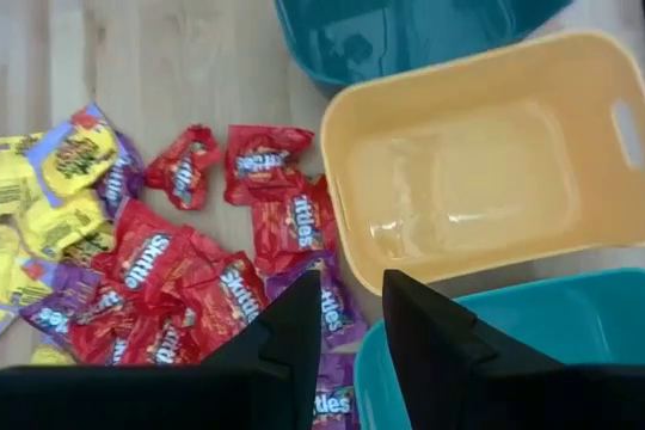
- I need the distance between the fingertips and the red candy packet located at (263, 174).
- Roughly 225mm.
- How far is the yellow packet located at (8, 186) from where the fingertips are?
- Roughly 381mm.
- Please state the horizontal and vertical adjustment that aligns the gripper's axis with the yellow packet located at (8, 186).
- Left by 293mm, down by 42mm.
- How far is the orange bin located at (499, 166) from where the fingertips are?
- Roughly 251mm.
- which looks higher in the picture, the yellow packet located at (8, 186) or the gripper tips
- The yellow packet located at (8, 186).
